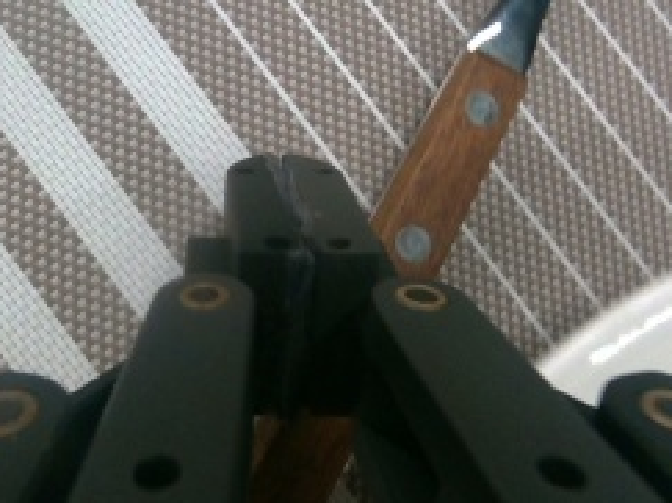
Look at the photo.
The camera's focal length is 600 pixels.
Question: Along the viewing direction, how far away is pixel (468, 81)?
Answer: Its depth is about 118 millimeters.

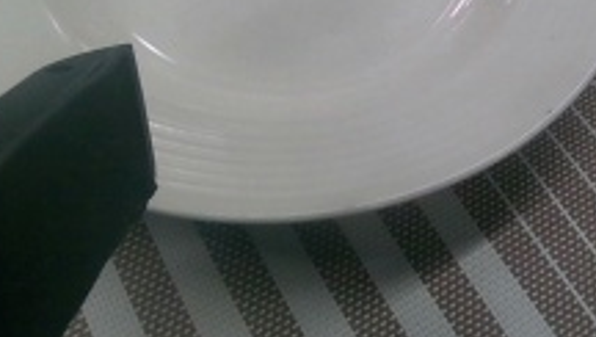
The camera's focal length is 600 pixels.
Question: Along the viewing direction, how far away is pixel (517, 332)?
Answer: Its depth is about 156 millimeters.

